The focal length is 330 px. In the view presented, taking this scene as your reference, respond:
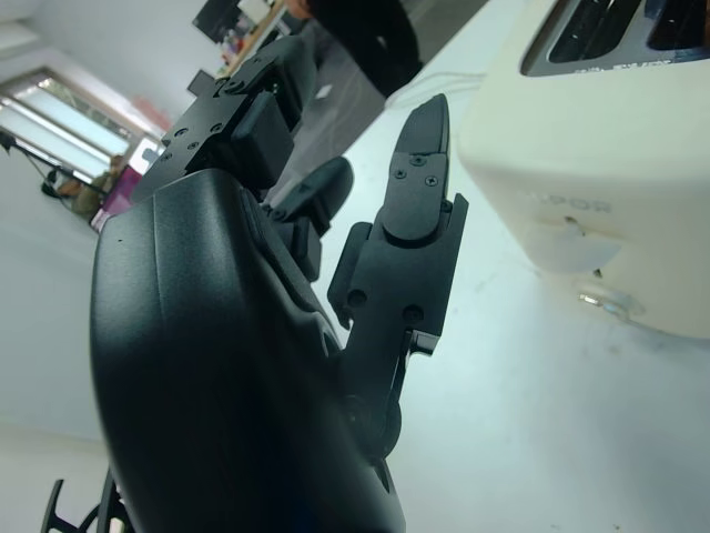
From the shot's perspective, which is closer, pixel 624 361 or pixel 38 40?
pixel 624 361

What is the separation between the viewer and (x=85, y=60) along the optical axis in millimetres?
3148

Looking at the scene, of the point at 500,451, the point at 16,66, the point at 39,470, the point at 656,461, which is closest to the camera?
the point at 656,461

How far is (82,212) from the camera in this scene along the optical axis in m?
2.09

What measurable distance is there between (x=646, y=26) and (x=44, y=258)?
7.969 feet

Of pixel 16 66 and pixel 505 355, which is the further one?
pixel 16 66

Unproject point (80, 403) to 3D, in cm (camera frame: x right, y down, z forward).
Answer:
(-121.8, 66.8, 149.1)

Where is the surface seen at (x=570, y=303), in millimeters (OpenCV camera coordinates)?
(155, 32, 227)

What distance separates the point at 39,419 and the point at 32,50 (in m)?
3.47

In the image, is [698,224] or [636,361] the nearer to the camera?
[698,224]

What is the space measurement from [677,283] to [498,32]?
39.7 centimetres

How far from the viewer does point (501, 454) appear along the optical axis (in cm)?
21.6

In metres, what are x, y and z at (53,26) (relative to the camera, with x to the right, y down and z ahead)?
(-2.715, -2.147, 2.942)

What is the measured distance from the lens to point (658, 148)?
9.7 centimetres

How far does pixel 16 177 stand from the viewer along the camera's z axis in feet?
6.35

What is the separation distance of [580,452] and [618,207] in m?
0.16

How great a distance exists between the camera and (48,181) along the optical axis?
6.512 ft

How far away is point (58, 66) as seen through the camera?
10.254 feet

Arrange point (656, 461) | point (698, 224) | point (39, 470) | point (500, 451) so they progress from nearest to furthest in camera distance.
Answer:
point (698, 224) → point (656, 461) → point (500, 451) → point (39, 470)

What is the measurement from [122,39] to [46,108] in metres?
0.94

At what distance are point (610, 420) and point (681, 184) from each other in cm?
15.6

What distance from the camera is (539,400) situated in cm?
21.5

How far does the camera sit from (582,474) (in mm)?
184
